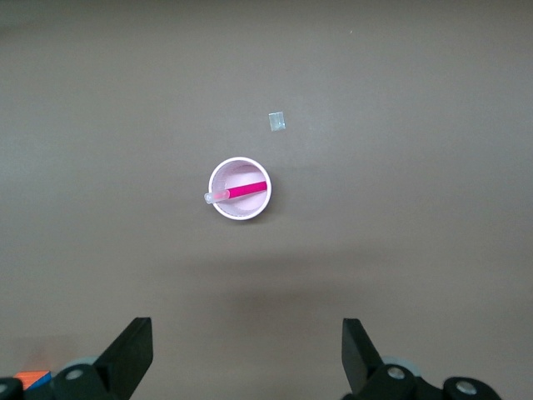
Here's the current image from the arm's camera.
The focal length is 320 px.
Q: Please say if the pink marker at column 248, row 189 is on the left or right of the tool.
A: Left.
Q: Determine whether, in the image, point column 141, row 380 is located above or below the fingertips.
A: Below.
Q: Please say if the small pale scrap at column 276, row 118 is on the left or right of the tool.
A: Right.
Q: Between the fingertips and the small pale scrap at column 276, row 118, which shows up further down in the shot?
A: The fingertips.
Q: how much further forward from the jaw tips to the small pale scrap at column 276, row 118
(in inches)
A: ~15.2 in.
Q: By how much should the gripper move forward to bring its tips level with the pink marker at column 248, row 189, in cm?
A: ~36.4 cm.
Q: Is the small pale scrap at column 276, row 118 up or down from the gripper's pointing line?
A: Up.
